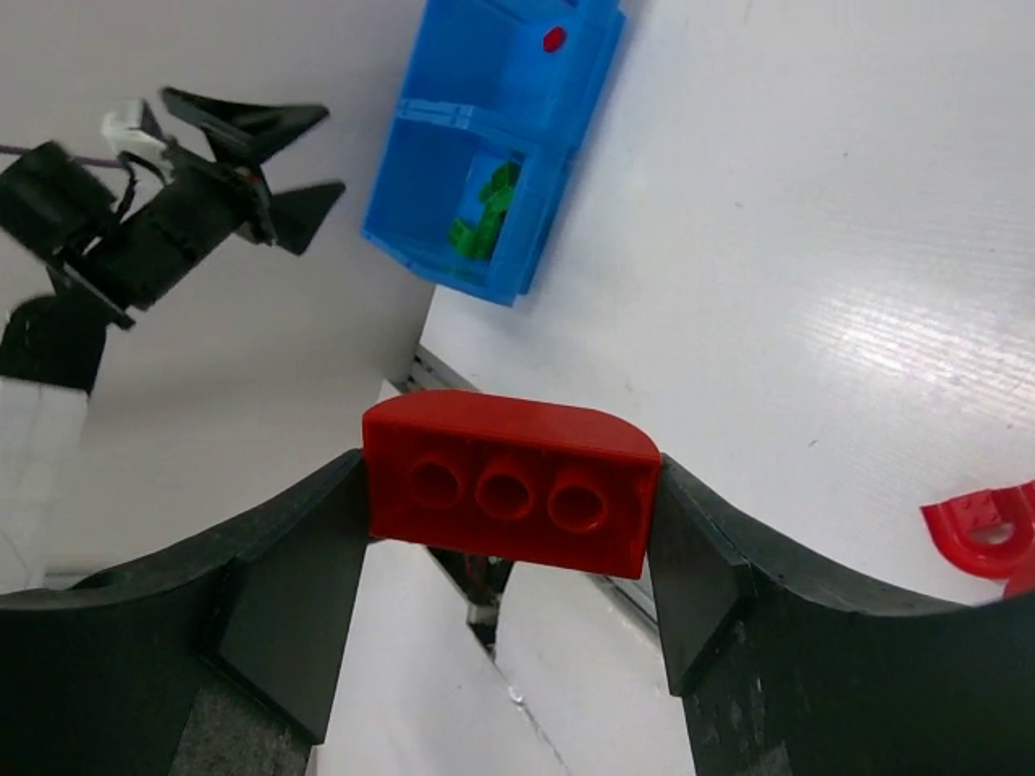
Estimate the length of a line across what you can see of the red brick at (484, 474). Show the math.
Real span ≈ 6.0 cm
Edge pixels: (363, 456), (653, 501)
Span in the image = √((653 - 363)² + (501 - 456)²) = 293 px
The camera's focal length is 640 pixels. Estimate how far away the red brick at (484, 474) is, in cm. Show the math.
Distance = focal length · real span / span in the image = 640 · 6.0 / 293 = 13.1 cm
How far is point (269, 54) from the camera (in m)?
0.684
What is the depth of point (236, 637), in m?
0.079
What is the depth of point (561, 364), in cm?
58.3
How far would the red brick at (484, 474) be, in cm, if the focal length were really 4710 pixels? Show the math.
Distance = focal length · real span / span in the image = 4710 · 6.0 / 293 = 96.5 cm
